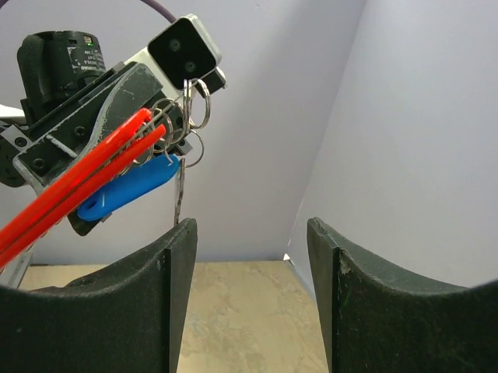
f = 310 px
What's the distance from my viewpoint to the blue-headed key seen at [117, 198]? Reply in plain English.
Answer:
13 cm from the camera.
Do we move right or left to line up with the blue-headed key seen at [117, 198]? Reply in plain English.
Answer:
The blue-headed key seen at [117, 198]? left.
